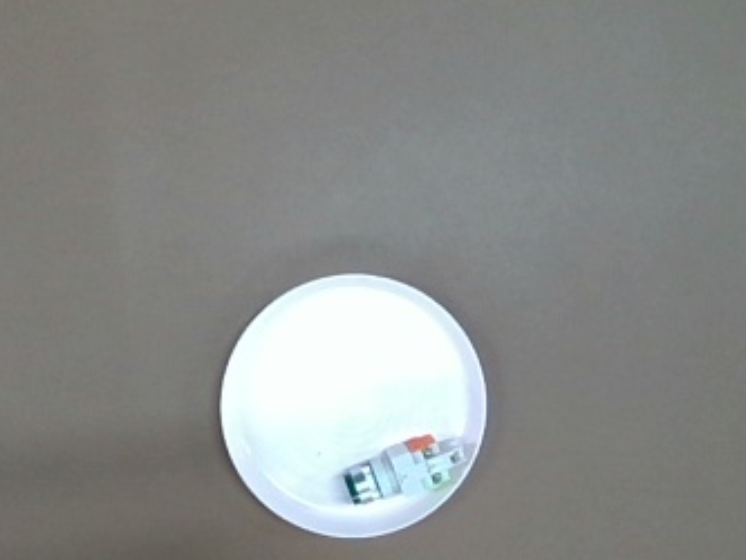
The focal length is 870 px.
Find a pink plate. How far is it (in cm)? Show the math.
Position in the image: (321, 372)
Edge pixels: (259, 501), (447, 312)
Apparent size = √((447 − 259)² + (501 − 312)²) = 267 px
Physical size ≈ 18.7 cm
Depth = focal length × physical size ÷ apparent size = 870 × 18.7 ÷ 267 = 60.9 cm
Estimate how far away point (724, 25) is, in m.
0.59
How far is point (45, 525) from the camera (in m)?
0.64
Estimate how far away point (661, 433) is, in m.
0.62
